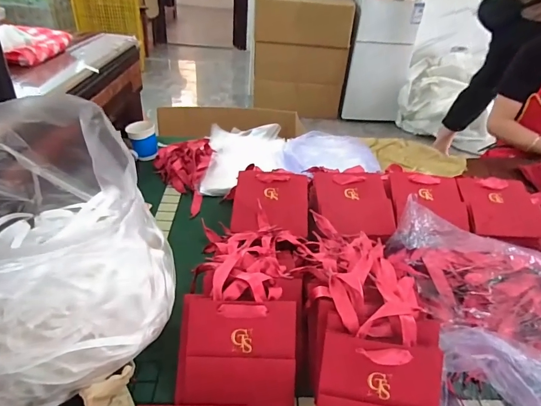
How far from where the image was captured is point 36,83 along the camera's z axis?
71.2 cm

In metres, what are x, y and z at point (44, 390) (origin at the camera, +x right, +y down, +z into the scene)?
(-0.244, 0.202, 0.405)

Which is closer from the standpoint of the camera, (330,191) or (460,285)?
(460,285)

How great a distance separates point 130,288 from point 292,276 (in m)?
0.220

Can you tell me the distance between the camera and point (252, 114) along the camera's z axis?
144.2 centimetres

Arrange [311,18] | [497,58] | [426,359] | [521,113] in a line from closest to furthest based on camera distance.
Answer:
1. [426,359]
2. [521,113]
3. [497,58]
4. [311,18]

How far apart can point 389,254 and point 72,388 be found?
0.524 m

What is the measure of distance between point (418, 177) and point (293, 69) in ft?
5.782

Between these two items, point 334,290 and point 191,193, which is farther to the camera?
point 191,193

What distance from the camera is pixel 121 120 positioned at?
2.975 feet

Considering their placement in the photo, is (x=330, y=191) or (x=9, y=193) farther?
(x=330, y=191)

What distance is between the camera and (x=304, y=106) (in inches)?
96.95

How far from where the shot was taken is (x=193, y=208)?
81.2 cm

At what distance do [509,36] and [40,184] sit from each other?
177.7 centimetres

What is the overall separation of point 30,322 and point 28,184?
0.193 meters

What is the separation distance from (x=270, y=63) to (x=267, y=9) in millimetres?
299

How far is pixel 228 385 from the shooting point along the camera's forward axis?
1.585ft

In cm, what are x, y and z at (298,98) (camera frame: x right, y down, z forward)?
(18.2, -67.7, 243.1)

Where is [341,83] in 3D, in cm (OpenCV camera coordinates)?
(44.4, -75.2, 236.4)

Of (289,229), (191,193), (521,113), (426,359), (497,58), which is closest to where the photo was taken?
(426,359)

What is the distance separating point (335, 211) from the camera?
28.12 inches

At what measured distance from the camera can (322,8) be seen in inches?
84.46

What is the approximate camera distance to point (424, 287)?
1.991 feet
